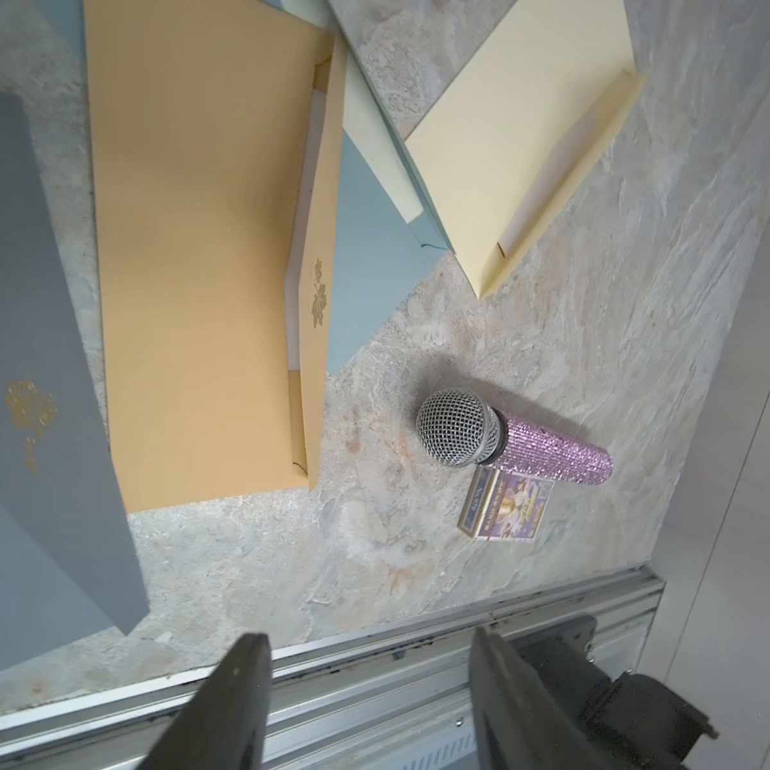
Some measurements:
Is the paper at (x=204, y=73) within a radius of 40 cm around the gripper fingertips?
Yes.

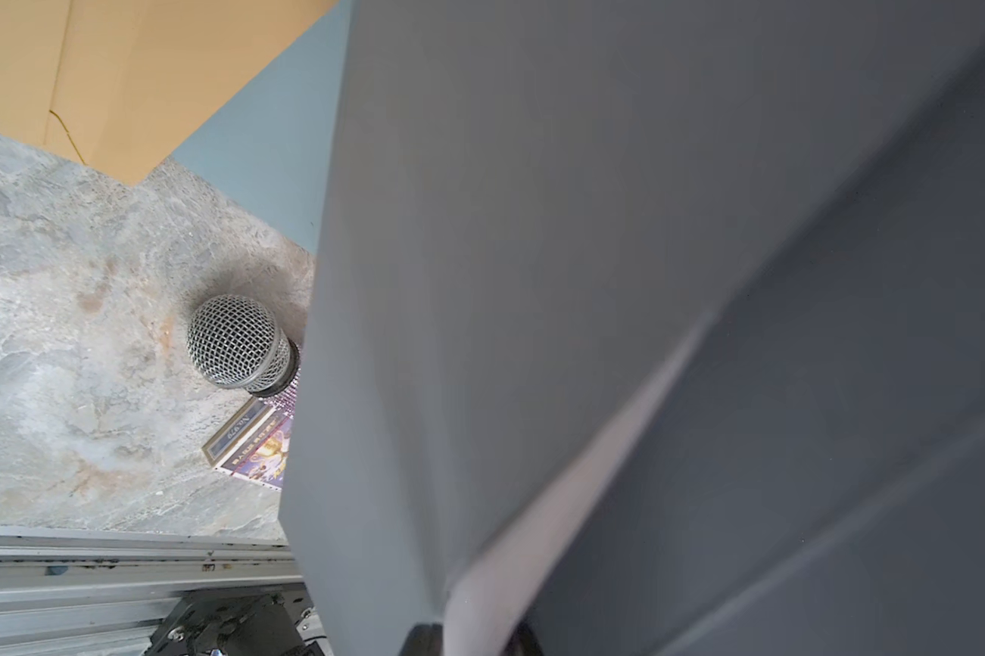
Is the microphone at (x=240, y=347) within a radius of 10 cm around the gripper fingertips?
No.

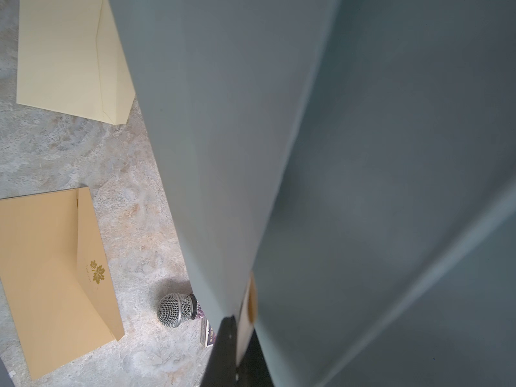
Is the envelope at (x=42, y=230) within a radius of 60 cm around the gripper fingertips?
Yes.

